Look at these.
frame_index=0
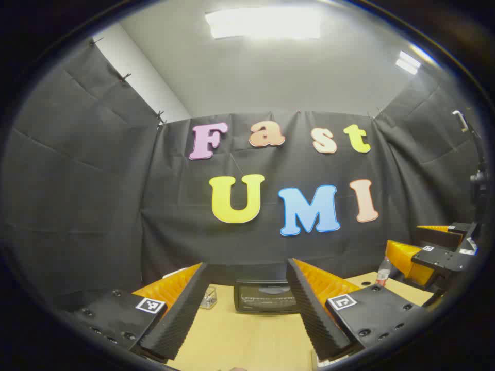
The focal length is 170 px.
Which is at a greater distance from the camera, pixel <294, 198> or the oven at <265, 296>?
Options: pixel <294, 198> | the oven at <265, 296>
pixel <294, 198>
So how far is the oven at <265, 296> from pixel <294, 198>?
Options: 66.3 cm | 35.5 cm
66.3 cm
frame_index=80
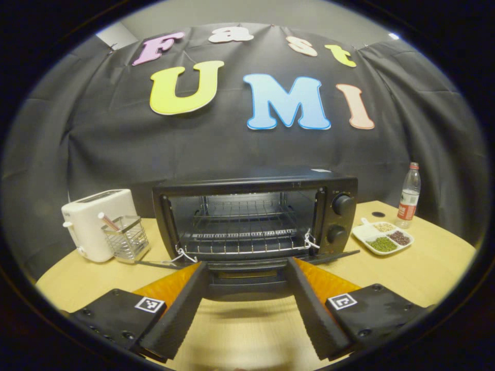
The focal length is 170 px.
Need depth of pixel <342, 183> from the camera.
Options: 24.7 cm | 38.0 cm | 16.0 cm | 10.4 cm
24.7 cm
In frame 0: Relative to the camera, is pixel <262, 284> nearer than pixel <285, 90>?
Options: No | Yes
Yes
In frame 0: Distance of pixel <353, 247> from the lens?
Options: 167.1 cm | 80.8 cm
80.8 cm
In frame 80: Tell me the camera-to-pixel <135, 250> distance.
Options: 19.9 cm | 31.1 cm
31.1 cm
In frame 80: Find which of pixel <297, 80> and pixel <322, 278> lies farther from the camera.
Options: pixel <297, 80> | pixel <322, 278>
pixel <297, 80>
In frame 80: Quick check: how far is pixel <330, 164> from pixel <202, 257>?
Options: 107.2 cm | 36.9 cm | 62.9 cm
62.9 cm
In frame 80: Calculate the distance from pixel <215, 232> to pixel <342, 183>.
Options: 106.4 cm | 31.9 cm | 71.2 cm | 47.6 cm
31.9 cm
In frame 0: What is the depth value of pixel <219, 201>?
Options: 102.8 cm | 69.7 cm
102.8 cm
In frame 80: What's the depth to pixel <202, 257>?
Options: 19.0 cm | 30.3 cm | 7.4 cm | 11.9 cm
30.3 cm
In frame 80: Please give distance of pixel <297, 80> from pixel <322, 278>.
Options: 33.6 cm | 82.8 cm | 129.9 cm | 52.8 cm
82.8 cm
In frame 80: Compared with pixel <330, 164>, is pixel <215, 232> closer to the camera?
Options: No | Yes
Yes
